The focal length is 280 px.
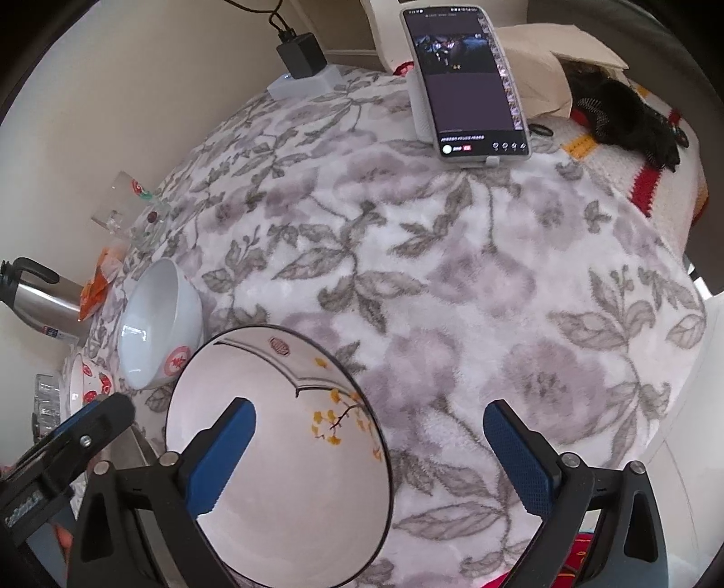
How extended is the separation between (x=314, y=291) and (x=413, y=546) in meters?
0.178

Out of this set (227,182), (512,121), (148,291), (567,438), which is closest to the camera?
(567,438)

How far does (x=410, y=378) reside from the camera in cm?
15.4

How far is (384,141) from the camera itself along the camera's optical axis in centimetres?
21.5

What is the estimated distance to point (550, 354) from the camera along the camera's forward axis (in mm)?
132

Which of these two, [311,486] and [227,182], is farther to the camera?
[227,182]

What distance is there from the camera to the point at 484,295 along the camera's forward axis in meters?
0.153

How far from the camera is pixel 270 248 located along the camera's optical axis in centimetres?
21.5

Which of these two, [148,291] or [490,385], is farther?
[148,291]

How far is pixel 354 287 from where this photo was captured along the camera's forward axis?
180 mm

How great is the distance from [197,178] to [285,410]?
0.360 meters

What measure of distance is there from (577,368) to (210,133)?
614mm

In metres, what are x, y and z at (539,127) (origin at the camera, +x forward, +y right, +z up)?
(0.174, 0.159, 0.177)

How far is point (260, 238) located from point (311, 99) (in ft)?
0.797

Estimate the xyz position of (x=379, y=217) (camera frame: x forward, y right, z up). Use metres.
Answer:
(0.190, 0.009, 0.072)

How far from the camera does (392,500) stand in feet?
0.379

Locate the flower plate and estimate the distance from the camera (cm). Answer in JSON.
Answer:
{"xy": [279, 452], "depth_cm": 16.4}

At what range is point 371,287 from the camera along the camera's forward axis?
17.6 cm
